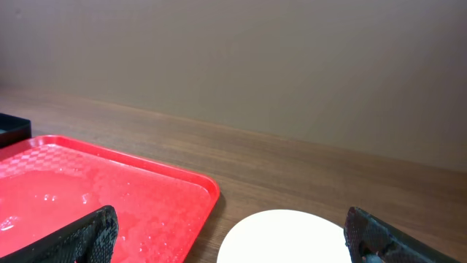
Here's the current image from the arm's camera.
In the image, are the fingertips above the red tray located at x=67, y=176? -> No.
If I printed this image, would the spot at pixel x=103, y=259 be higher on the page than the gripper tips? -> No.
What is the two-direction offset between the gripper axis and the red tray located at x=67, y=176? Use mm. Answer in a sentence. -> The sideways and vertical offset from the gripper's axis to the red tray located at x=67, y=176 is 273 mm left and 159 mm down.
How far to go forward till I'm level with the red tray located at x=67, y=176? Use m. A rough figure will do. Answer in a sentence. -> Depth-wise, along the approach, the red tray located at x=67, y=176 lies in front of the fingers by 0.25 m.
